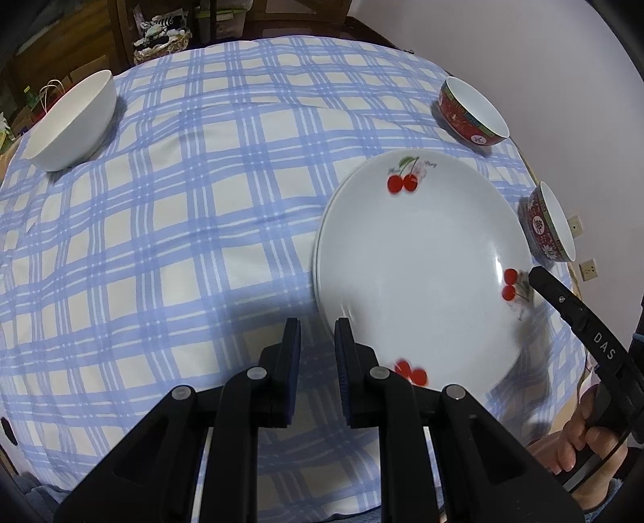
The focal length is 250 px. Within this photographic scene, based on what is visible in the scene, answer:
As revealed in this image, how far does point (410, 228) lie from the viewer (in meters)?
0.175

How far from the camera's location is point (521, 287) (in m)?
0.157

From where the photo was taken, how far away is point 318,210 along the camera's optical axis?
7.21 inches

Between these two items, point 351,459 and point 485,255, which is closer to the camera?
point 351,459

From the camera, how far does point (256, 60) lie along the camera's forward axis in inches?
9.40

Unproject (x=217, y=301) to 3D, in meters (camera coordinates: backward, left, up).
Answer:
(-0.151, 0.066, -0.026)

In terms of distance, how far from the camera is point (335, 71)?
25.4cm

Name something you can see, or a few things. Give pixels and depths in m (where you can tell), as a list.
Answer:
- smooth white bowl (73, 121)
- soft blue-checked cloth (181, 225): 0.159 m

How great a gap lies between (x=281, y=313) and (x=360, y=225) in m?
0.076

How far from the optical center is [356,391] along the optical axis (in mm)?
70

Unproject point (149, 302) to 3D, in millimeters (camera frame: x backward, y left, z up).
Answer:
(-139, 116, -28)

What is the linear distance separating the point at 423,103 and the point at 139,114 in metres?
0.348

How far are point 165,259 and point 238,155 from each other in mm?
98

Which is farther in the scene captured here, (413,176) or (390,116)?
(390,116)

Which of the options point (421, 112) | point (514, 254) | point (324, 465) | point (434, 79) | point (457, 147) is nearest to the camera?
point (324, 465)

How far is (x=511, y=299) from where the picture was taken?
0.161 m

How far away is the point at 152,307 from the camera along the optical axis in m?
0.139

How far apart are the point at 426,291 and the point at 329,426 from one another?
11.8 centimetres
